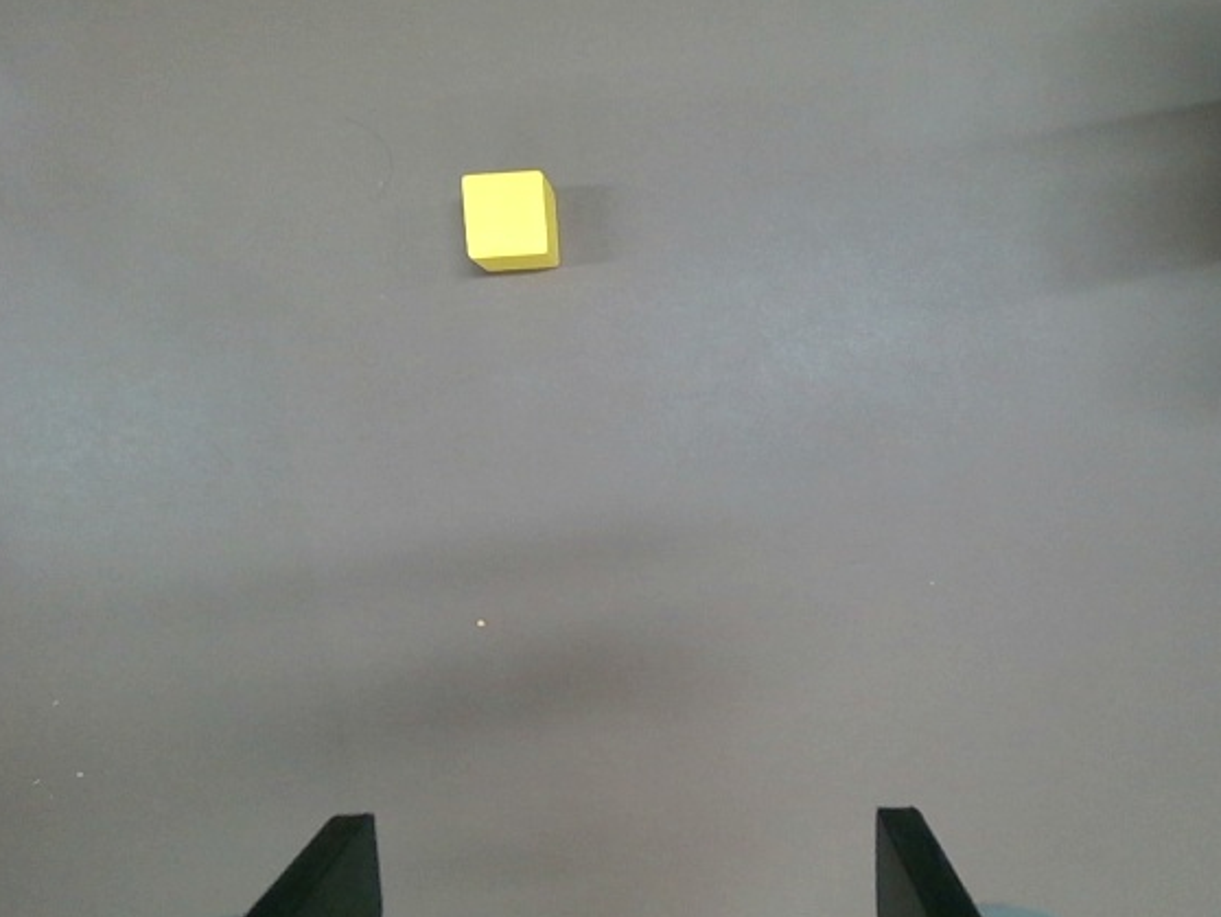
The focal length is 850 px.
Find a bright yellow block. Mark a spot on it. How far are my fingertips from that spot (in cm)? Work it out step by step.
Where the fingertips would meet: pixel (628, 826), depth ≈ 16.4 cm
Bright yellow block: pixel (510, 206), depth ≈ 49.7 cm
Ahead = object depth − fingertip depth = 49.7 − 16.4 = 33.3 cm
Right of the fingertips ≈ -9.1 cm
Down from the fingertips ≈ -24.3 cm
Total distance = √(ahead² + right² + down²) = √(33.3² + (-9.1)² + (-24.3)²) = 42.2 cm
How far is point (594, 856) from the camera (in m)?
0.598
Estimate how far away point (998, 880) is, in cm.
59.5
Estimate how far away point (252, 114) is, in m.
0.544
